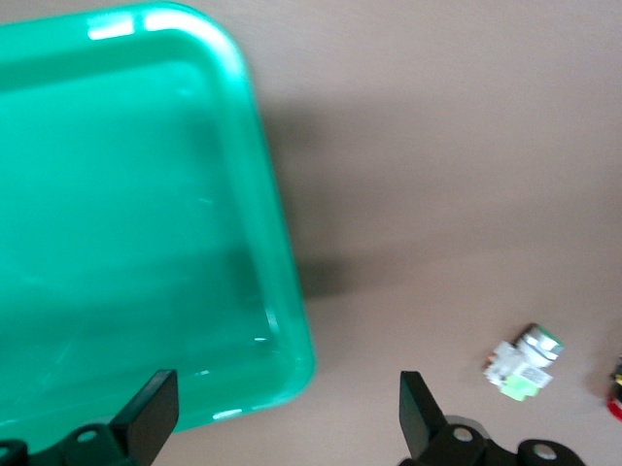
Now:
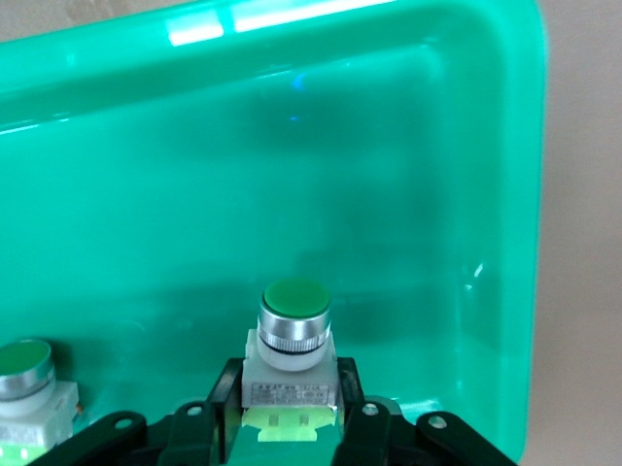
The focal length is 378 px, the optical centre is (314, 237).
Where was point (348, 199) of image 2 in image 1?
[155, 176]
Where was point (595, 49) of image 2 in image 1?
[312, 67]
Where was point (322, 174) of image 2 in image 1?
[131, 158]
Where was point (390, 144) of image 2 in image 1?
[179, 134]
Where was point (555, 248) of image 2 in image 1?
[322, 209]
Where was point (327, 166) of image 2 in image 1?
[134, 152]
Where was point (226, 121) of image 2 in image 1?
[49, 119]
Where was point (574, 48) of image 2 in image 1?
[298, 66]
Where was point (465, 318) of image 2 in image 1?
[261, 265]
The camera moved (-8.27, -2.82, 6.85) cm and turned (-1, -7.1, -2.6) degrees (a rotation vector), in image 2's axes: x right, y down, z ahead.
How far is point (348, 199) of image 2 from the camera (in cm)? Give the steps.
Match in image 1: (155, 176)
Lens distortion: small
Without the rotation = (155, 176) rotated by (1, 7.1, 2.6) degrees = (210, 166)
Disparity in x = 210 - 348 = -138 px
Pixels from centre = 210 - 314 = -104 px
Depth = (focal length * move right - pixels from centre * move ahead) / disparity = (378 * (-8.27) - (-104) * 6.85) / (-138) = (-3126.06 - (-712.4)) / (-138) = -2413.66 / (-138) = 17.5 cm
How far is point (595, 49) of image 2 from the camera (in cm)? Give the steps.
Match in image 1: (312, 67)
Lens distortion: small
Without the rotation = (312, 67) rotated by (1, 7.1, 2.6) degrees = (367, 59)
Disparity in x = 367 - 595 = -228 px
Pixels from centre = 367 - 314 = 53 px
Depth = (focal length * move right - pixels from centre * move ahead) / disparity = (378 * (-8.27) - 53 * 6.85) / (-228) = (-3126.06 - 363.05) / (-228) = -3489.11 / (-228) = 15.3 cm
